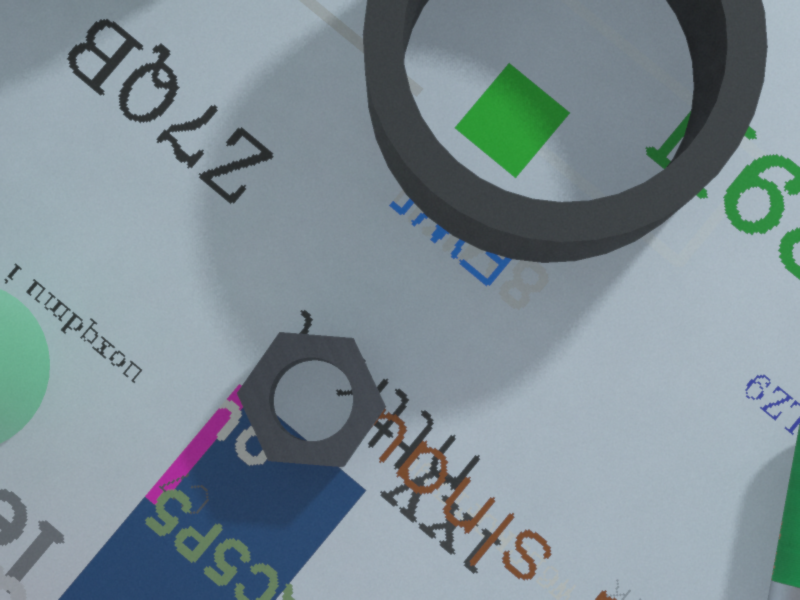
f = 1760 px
What is the distance between the point at (x=314, y=344) and the point at (x=747, y=265), measured point to point?
(1) 0.16 metres (2) 0.11 metres
2

dist the point at (x=790, y=508) to the nut seen at (x=269, y=378)?
(1) 0.26 metres (2) 0.52 metres (3) 0.13 metres (4) 0.07 metres
3

i need the depth for the nut seen at (x=269, y=378)
(1) 0.86 metres (2) 0.44 metres
2

